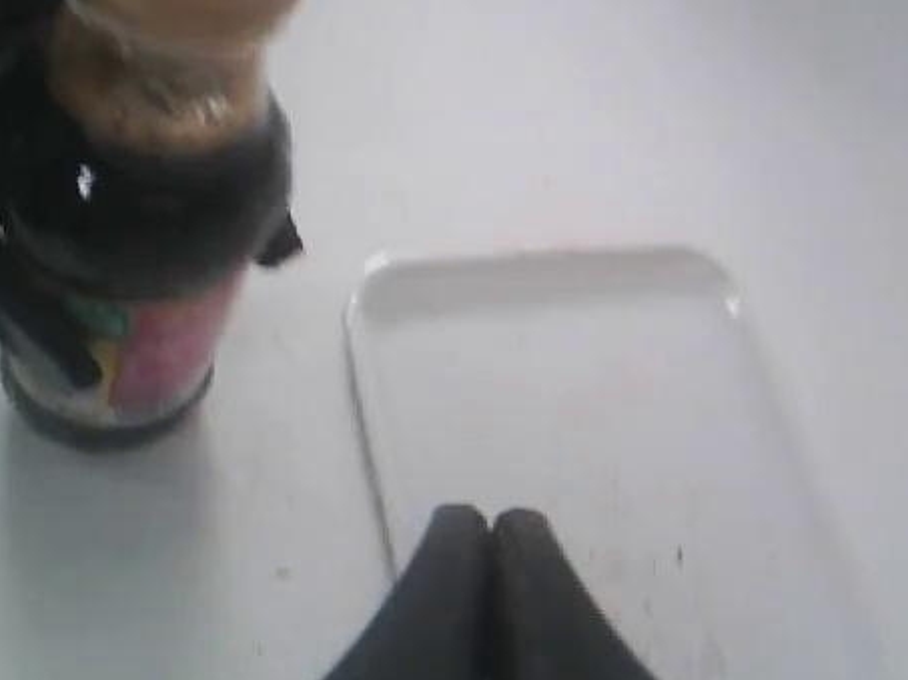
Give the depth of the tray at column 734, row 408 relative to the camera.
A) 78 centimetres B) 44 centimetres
B)
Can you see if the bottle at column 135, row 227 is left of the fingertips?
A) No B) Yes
B)
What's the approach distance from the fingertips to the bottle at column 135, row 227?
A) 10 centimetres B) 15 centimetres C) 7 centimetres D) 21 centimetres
A)
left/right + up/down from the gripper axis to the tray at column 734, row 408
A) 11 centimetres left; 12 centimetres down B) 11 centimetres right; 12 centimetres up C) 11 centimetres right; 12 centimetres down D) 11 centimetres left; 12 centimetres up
C)
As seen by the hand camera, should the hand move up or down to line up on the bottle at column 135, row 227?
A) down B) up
B)
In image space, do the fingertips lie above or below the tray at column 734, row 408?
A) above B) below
B)
